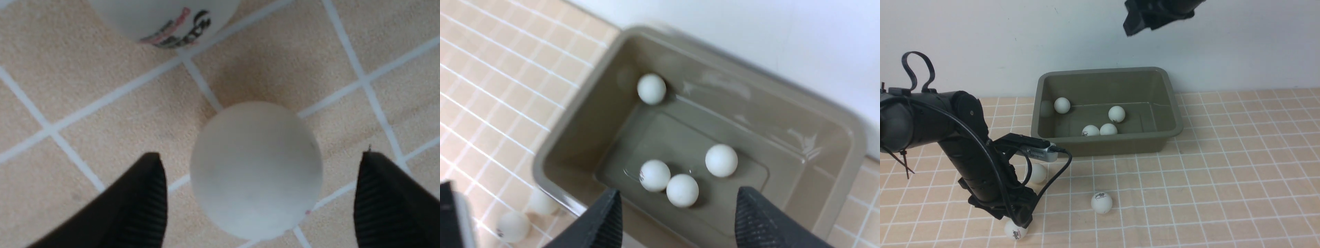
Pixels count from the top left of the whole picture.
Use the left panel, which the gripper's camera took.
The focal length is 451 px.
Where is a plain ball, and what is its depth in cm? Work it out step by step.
Location: (256, 169)
Edges: (190, 171), (323, 171)
Apparent span = 323 - 190 = 133 px
Actual span: about 3.8 cm
Depth = focal length * actual span / apparent span = 451 * 3.8 / 133 = 12.9 cm
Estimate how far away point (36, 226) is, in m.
0.15
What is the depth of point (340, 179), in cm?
17.0
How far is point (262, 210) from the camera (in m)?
0.12
